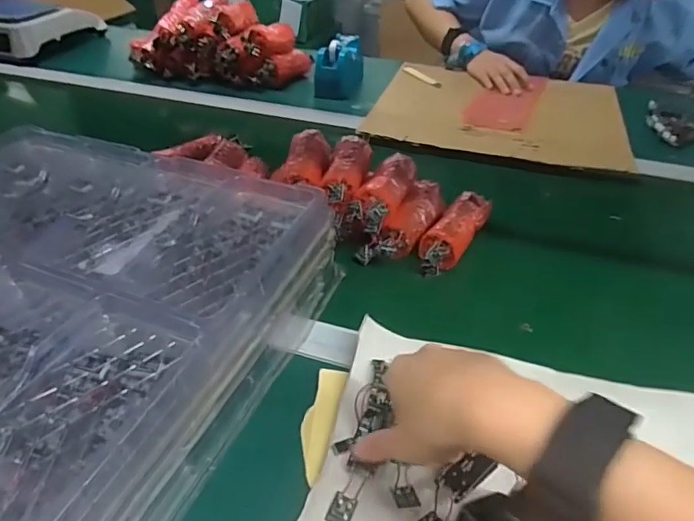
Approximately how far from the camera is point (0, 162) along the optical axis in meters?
0.55

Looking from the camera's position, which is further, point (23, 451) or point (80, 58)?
point (80, 58)

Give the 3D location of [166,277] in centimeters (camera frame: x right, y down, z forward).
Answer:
(-14.5, 1.3, 40.5)

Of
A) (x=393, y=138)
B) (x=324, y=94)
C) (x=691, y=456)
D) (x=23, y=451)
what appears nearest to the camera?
(x=23, y=451)

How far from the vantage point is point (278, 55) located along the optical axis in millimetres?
895

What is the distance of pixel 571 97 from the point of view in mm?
886

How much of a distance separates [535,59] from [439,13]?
21.4 centimetres

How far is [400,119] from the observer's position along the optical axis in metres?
0.79

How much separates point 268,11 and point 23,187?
2.14 m

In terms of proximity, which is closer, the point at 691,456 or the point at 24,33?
the point at 691,456

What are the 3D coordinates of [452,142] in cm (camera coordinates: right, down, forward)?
(15.4, -17.2, 74.3)

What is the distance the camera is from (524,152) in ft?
2.37

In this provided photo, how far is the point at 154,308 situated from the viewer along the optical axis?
37.6 centimetres

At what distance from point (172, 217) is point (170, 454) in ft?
0.78

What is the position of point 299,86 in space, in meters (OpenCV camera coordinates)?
(-0.086, -0.316, 0.922)

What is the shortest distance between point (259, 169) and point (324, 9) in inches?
83.75

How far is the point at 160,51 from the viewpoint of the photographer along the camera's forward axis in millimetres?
913

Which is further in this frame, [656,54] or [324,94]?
[656,54]

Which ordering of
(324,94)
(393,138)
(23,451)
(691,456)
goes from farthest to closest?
1. (324,94)
2. (393,138)
3. (691,456)
4. (23,451)

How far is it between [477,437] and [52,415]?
0.26 meters

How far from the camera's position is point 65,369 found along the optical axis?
338mm

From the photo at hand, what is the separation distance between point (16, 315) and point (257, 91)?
61.9 centimetres

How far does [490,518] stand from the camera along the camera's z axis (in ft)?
0.71
